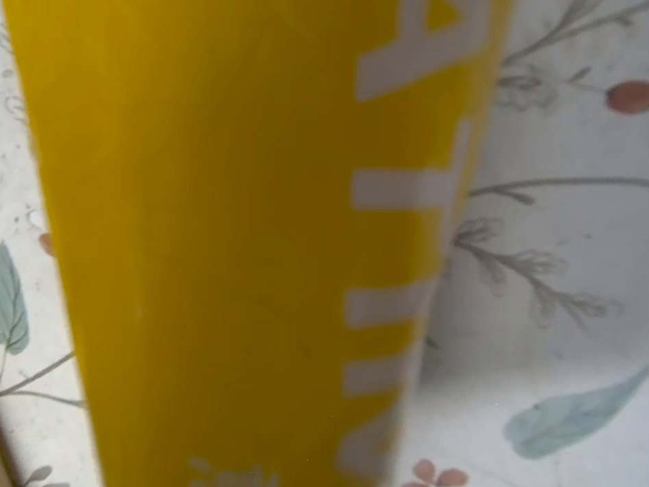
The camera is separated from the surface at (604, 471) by 11.6 cm.
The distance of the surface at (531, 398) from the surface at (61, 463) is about 13.6 cm.
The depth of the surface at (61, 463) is 13.9 cm.
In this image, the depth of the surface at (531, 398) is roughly 11.3 cm.
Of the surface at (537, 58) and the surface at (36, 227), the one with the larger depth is the surface at (36, 227).
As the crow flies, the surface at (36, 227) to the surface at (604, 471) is 14.7 cm.
